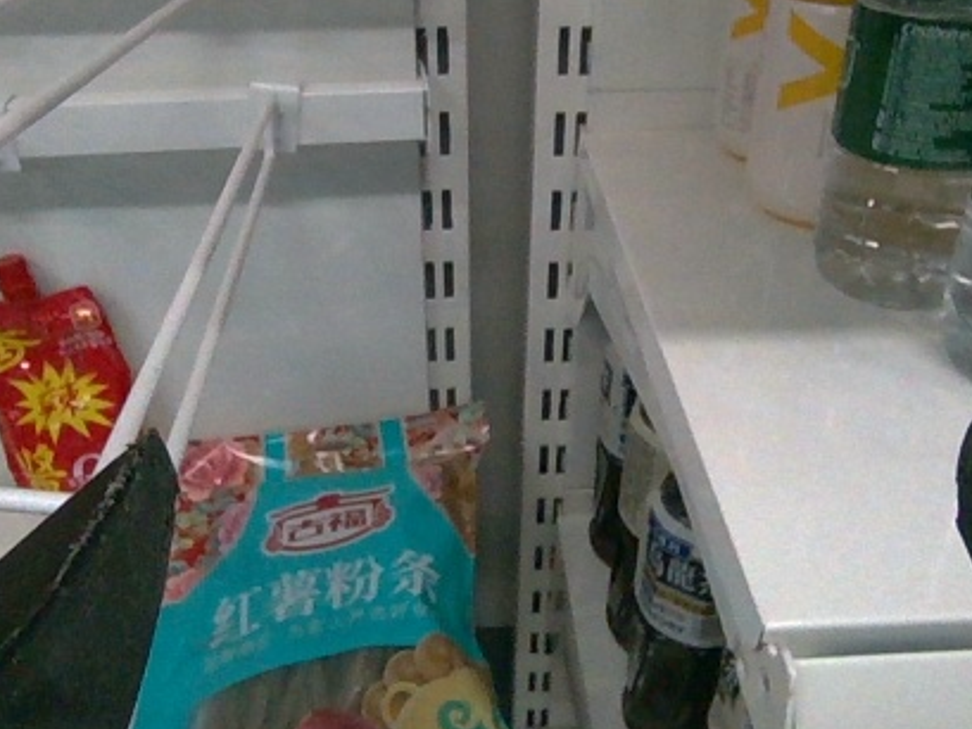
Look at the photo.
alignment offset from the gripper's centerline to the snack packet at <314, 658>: 3.4 inches to the left, then 12.9 inches down
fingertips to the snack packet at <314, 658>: 16.0 inches
